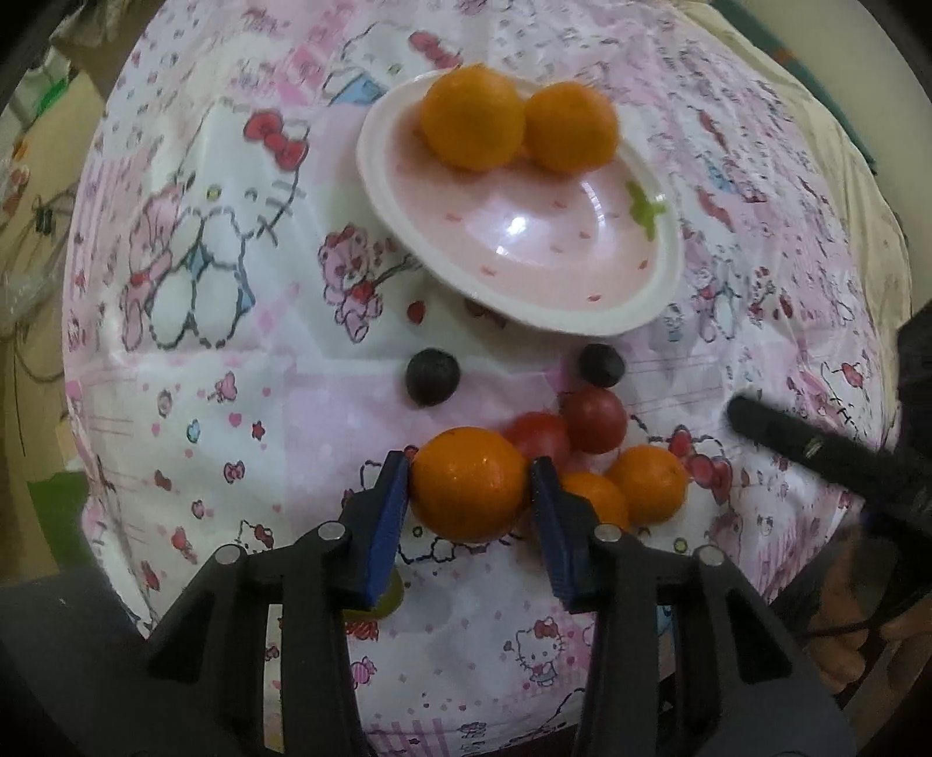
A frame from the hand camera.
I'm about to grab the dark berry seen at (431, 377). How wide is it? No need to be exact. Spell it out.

Two centimetres

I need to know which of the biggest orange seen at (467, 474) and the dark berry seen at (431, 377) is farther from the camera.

The dark berry

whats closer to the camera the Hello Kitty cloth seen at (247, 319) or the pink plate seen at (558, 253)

The Hello Kitty cloth

